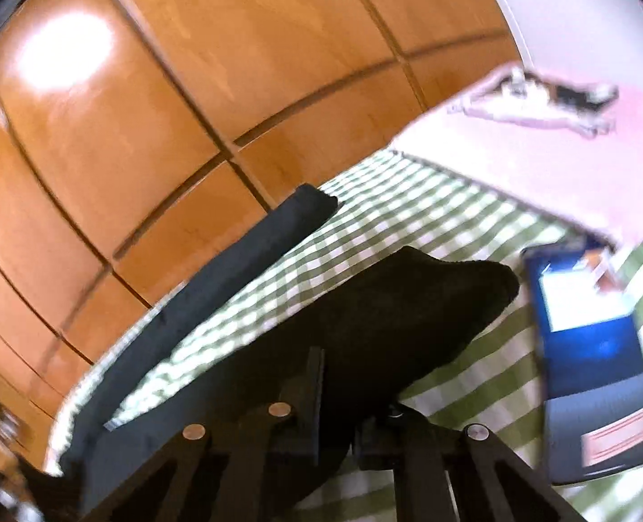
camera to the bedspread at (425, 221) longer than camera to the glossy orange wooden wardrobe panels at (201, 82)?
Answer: no
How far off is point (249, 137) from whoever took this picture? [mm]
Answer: about 461 millimetres
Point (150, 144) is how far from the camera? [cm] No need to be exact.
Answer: about 41 centimetres
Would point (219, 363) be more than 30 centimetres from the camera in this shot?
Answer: no
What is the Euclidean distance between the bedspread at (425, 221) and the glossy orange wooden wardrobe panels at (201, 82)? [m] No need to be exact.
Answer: about 0.44 metres
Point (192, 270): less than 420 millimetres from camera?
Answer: no
